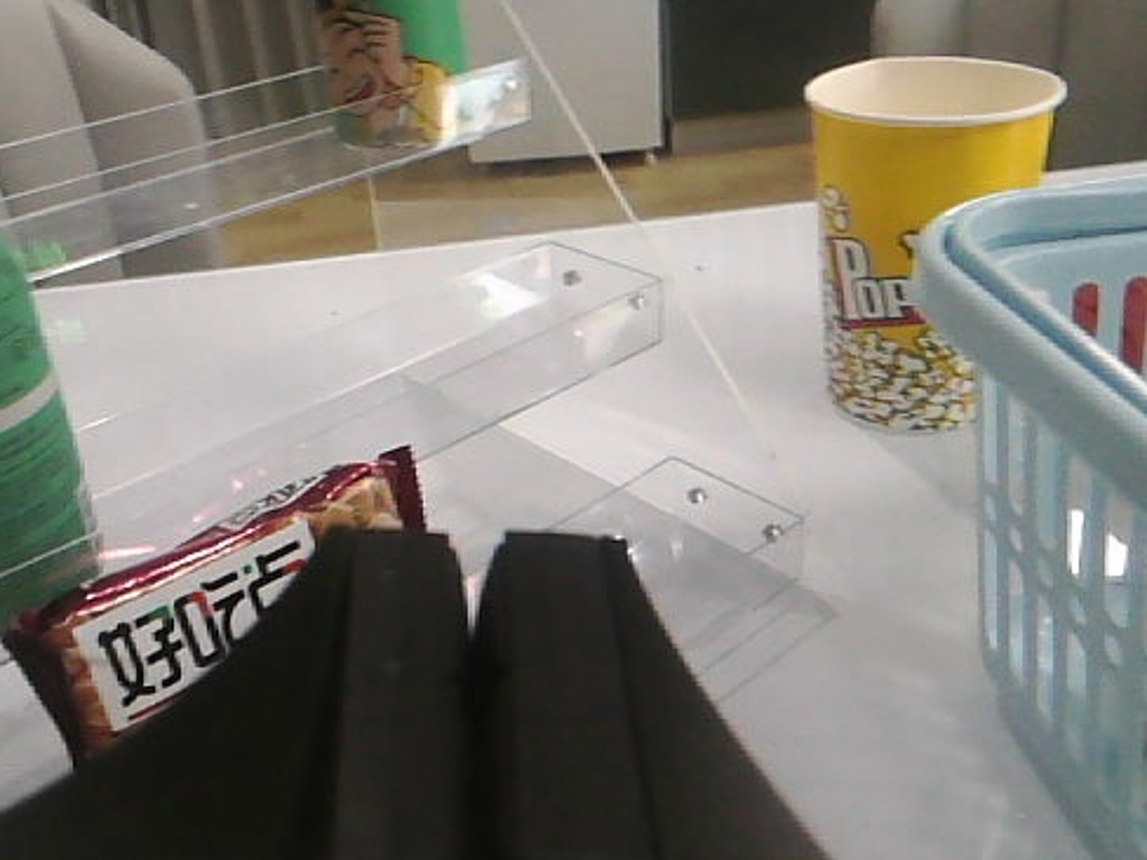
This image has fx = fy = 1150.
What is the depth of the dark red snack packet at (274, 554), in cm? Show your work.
True span ≈ 14.0 cm
Opposite edges: (38, 695), (414, 472)
Span in pixels = sqrt((414 - 38)^2 + (695 - 472)^2) = 437 px
Distance from the camera = focal length * true span / span in pixels = 1150 * 14.0 / 437 = 36.8 cm
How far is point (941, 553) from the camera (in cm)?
53.3
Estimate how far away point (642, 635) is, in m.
0.10
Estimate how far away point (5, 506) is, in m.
0.36
